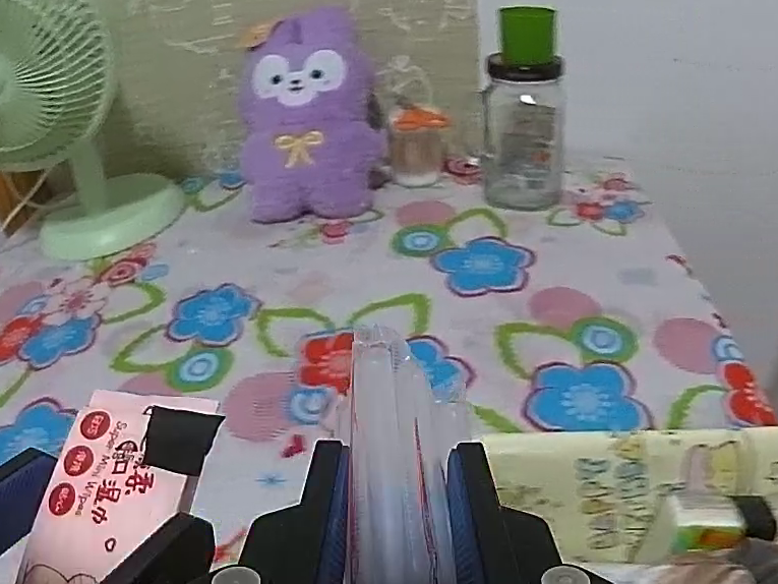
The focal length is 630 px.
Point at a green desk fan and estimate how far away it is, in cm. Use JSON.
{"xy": [13, 77], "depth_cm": 43.1}
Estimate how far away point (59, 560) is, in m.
0.12
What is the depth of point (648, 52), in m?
0.63
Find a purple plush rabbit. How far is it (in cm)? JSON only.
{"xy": [312, 151], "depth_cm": 57.0}
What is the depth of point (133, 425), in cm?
14.3
